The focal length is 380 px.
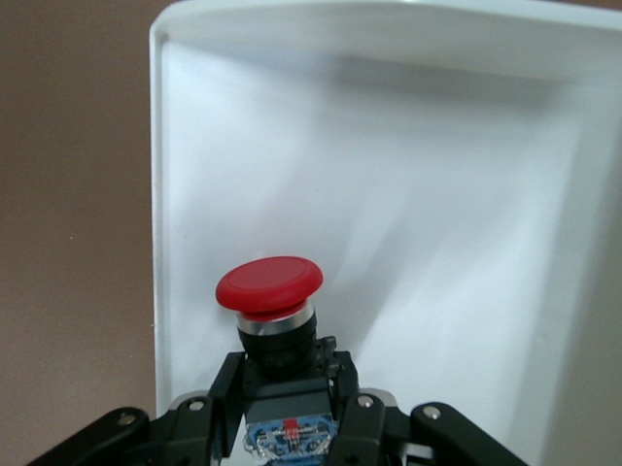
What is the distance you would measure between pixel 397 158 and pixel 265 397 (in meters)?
0.11

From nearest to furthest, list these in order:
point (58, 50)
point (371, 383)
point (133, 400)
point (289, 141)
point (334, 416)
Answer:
1. point (334, 416)
2. point (289, 141)
3. point (371, 383)
4. point (58, 50)
5. point (133, 400)

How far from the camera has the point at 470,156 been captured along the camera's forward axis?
170 mm

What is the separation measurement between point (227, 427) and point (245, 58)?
0.433 feet

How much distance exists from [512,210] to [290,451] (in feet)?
0.48

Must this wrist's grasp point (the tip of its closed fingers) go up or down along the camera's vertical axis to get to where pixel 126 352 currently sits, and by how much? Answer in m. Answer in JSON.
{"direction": "down", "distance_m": 0.043}

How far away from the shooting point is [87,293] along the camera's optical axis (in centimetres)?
30.5

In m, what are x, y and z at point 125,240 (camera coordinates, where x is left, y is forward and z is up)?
(0.150, 0.299, -0.005)

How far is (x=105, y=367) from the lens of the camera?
324 millimetres

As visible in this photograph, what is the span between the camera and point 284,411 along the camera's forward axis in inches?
5.39

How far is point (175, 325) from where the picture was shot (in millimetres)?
166

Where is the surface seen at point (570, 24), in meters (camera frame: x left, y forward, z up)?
(-0.099, 0.143, 0.081)

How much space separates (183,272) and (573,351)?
0.681 feet

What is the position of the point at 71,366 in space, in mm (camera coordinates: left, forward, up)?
(207, 319, -113)

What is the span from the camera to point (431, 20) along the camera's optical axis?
0.443 ft

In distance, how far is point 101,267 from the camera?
302 mm

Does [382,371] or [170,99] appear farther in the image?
[382,371]

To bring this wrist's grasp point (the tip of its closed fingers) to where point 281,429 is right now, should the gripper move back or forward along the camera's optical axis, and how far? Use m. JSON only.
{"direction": "back", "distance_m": 0.027}

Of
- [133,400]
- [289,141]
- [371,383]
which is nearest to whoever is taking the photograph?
[289,141]

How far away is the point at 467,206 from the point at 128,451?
158mm

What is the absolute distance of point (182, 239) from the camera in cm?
16.0

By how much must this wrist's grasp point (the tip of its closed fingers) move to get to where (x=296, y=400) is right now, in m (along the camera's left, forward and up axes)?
(-0.005, -0.027, -0.001)

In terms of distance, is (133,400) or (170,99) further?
(133,400)

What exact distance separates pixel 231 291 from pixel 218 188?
0.153 feet

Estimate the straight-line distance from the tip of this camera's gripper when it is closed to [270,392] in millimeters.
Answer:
27

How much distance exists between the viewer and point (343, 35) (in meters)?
0.14

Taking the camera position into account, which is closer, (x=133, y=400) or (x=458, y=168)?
(x=458, y=168)
